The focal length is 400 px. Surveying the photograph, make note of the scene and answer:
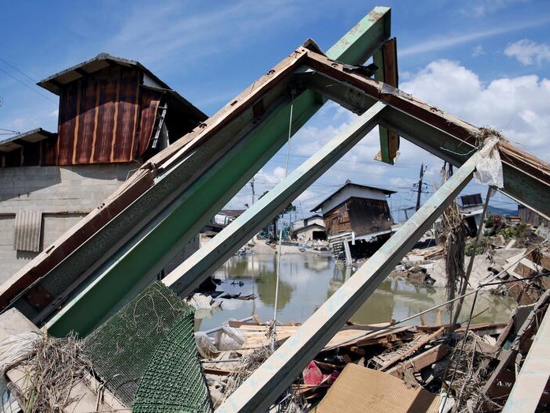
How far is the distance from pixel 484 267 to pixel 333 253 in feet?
64.1

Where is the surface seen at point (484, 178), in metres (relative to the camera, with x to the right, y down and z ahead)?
(1.47, -0.20, 2.87)

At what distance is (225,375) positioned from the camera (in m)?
4.60

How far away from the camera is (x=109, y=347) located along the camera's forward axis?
2126 millimetres

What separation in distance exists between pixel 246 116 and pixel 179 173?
956 mm

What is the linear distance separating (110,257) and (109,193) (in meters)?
7.88

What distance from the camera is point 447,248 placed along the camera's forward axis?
543 centimetres

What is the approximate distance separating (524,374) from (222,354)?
4483 mm

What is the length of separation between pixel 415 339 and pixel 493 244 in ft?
78.9

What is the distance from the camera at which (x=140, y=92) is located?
33.9 feet

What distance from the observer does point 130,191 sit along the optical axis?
10.2ft

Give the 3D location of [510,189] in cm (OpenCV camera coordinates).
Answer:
(172, -12, 299)

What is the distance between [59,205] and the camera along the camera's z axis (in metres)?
10.5

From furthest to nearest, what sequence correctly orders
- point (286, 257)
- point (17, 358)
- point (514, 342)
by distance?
1. point (286, 257)
2. point (514, 342)
3. point (17, 358)

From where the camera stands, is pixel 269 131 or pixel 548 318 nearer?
pixel 548 318

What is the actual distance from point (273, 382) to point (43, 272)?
1.92 metres

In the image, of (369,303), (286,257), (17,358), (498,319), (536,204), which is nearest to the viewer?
(17,358)

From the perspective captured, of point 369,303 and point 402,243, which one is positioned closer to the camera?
point 402,243

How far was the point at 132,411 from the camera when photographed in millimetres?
1828

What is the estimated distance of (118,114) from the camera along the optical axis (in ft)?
34.1

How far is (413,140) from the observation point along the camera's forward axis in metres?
3.57

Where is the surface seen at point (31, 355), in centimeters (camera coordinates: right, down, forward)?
(-130, 80, 211)
